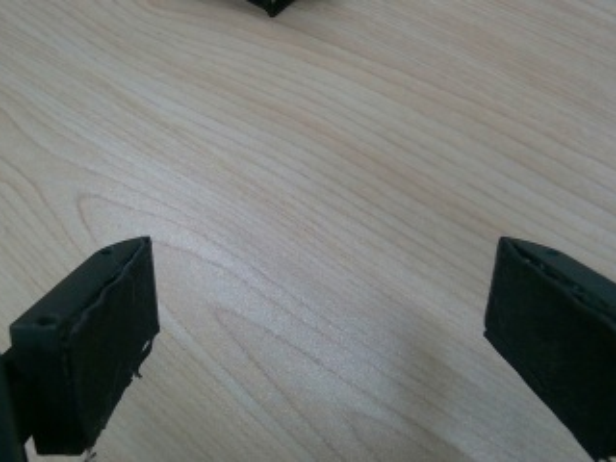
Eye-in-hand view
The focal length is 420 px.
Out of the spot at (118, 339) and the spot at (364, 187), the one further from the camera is the spot at (364, 187).
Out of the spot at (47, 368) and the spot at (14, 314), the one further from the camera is the spot at (14, 314).
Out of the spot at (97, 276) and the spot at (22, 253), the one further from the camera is the spot at (22, 253).
